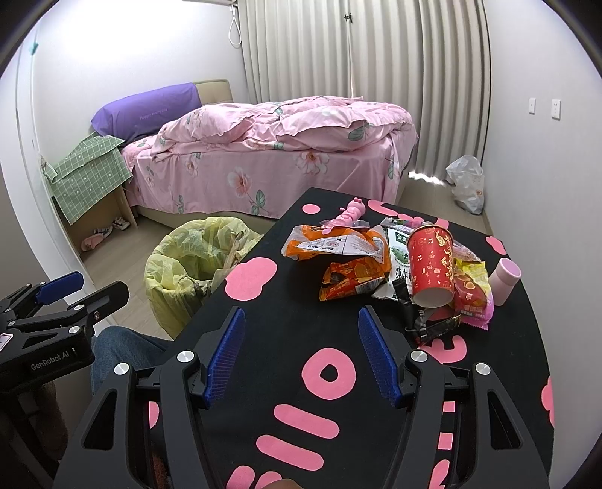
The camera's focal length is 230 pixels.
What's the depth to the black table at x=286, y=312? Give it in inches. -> Around 11.0 in
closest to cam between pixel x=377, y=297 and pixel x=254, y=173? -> Pixel x=377, y=297
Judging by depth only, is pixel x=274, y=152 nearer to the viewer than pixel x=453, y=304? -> No
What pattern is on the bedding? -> The pink bedding has a floral pattern with green leaves.
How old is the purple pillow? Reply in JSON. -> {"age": null, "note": "can't tell from the photo"}
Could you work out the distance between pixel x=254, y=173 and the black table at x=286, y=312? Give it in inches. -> Around 24.4 in
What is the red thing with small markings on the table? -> It is a red paper cup lying tilted among the wrappers.
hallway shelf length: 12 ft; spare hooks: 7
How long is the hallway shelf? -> 12 ft
